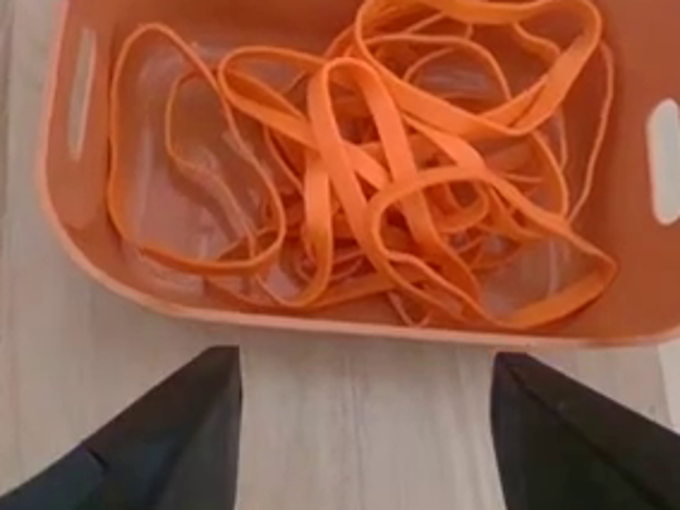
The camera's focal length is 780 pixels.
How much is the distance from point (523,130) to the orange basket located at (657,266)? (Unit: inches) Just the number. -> 1.9
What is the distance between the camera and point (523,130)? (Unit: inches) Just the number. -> 7.9
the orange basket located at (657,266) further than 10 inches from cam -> no
